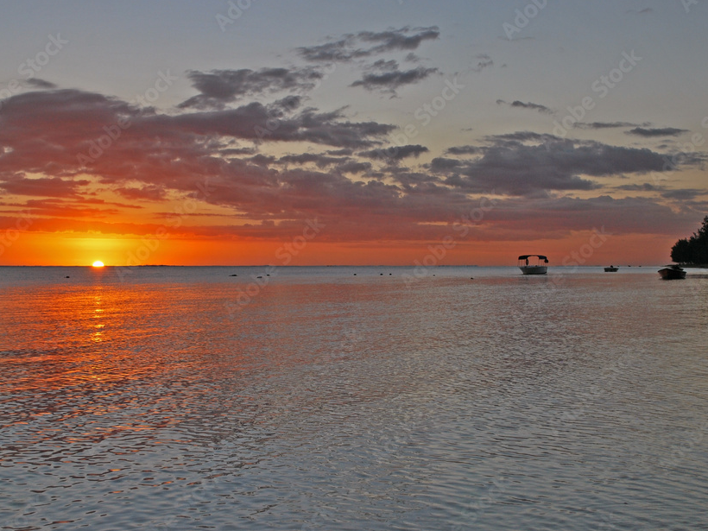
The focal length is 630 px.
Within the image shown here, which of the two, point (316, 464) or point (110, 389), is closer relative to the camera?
point (316, 464)

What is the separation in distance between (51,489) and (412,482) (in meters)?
6.06

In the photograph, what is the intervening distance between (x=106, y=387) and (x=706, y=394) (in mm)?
17884

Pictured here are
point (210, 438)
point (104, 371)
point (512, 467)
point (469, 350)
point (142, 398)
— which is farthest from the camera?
point (469, 350)

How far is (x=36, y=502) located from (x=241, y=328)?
93.7 feet

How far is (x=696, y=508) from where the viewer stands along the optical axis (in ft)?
31.2

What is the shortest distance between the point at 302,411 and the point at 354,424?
1.96 metres

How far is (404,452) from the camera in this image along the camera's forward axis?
12.4 meters

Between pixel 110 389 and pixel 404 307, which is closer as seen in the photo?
pixel 110 389

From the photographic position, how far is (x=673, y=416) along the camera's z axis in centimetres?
1510

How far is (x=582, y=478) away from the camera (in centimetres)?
1077

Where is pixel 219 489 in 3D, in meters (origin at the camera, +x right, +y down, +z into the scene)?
(-2.24, 3.73, 10.44)

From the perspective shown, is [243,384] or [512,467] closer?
[512,467]

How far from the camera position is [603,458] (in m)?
11.9

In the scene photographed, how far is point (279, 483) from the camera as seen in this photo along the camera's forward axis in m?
10.7

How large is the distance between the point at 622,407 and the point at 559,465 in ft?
18.8

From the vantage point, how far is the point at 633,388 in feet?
61.4

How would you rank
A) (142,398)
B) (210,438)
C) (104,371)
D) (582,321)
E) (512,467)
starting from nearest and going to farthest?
1. (512,467)
2. (210,438)
3. (142,398)
4. (104,371)
5. (582,321)

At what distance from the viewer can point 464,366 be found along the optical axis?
23.1 metres

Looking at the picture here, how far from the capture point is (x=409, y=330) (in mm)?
36637

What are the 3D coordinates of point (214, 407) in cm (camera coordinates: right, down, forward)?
(-374, 380, 1678)

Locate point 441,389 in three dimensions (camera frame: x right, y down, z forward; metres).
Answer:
(2.61, 3.71, 18.67)

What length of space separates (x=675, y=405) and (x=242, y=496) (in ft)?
39.2
